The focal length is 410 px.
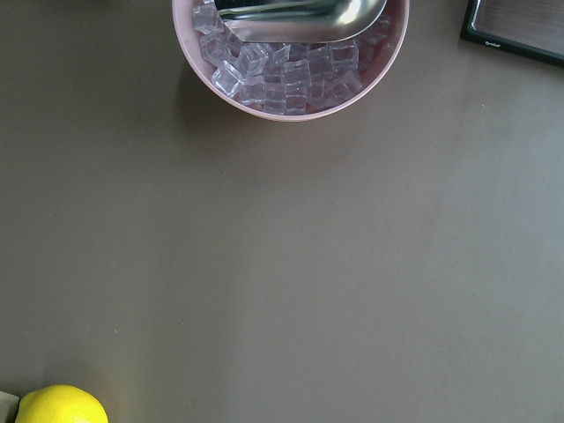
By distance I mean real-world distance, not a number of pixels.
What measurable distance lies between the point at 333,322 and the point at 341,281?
0.144 ft

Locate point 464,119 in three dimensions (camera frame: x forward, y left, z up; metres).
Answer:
(0.441, -0.197, 0.098)

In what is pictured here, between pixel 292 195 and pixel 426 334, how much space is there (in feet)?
0.68

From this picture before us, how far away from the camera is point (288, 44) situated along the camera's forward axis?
0.38 metres

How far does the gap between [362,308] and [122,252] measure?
0.26 m

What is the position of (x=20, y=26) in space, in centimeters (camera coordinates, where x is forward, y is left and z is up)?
(44.0, 28.5, 19.9)

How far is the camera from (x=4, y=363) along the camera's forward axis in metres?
0.43

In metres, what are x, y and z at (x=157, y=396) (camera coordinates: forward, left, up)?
(0.430, 0.133, -0.197)

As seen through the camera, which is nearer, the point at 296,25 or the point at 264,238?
the point at 296,25

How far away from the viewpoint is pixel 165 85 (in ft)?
1.44

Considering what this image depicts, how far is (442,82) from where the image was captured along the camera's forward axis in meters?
0.44

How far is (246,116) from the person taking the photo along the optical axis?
43.9 centimetres

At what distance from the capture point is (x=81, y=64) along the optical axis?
0.44 m

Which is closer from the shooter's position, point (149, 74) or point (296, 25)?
point (296, 25)

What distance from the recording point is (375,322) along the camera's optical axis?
434mm

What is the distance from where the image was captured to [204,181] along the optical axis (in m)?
0.44

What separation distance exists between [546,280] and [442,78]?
0.803ft

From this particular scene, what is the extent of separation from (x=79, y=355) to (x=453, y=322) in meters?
0.40

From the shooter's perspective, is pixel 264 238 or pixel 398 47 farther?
pixel 264 238

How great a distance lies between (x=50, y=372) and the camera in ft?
1.41

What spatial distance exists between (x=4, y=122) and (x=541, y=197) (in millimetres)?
584
